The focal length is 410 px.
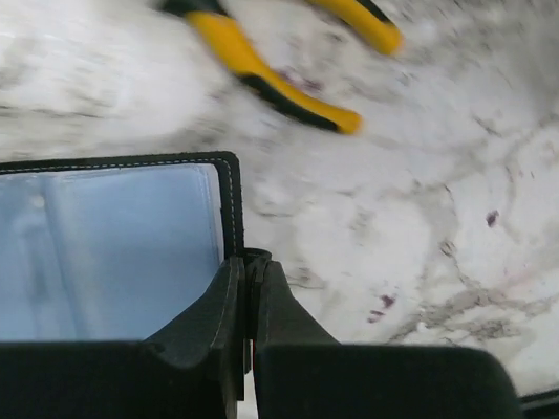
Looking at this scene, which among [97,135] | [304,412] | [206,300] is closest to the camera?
[304,412]

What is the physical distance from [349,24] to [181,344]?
16.0 cm

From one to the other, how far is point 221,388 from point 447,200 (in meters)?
0.20

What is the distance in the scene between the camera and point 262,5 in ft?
0.56

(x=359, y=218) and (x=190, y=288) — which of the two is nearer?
(x=190, y=288)

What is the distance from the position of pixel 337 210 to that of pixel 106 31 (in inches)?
5.00

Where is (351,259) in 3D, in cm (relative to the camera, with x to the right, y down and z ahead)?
(3.8, 2.6, 21.8)

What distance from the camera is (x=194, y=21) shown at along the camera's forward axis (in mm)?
155

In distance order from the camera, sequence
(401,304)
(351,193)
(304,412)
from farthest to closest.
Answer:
(401,304), (351,193), (304,412)

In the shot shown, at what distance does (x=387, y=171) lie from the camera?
0.690 feet

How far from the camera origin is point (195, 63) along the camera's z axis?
0.549 feet

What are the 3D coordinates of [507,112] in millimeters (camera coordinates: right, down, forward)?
(124, -53, 225)

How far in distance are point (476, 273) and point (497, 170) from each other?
0.06 m

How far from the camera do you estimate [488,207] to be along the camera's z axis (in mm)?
239

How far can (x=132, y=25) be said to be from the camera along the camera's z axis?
0.513ft

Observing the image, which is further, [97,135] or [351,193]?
[351,193]

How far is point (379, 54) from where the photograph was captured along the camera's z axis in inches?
7.56

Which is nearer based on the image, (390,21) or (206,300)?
(206,300)

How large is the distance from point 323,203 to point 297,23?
8.2cm

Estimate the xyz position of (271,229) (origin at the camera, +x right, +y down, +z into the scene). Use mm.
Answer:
(-4, 10, 198)

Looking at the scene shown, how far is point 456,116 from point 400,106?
0.04m

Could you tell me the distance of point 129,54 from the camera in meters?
0.16

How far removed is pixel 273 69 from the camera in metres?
0.18
